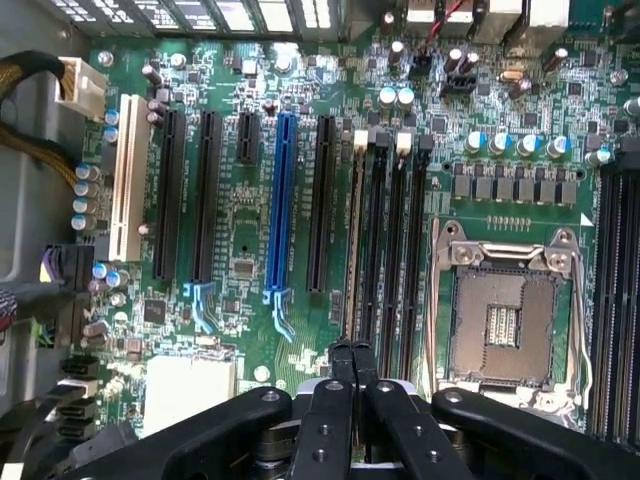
> What depth does the camera see the point at column 505, row 97 at?
0.200 m
> How long would a straight line from the point at column 513, row 363 to the point at column 512, row 272 be?
0.046 m
> Find the distance between the point at column 251, row 230 and the camera.
0.210 m
> the depth at the point at column 495, row 307?
0.197 m
> How far is the point at column 495, row 307 located from the point at column 352, row 143?
0.111 m
> how far is the point at column 283, row 168 from the point at column 251, row 230 in real life
0.037 m
> How far away does the point at column 352, row 143 sit from the point where this was shot?
0.206 m
> Please tell me the depth of the point at column 513, row 363 as seen from the camera.
0.196 m
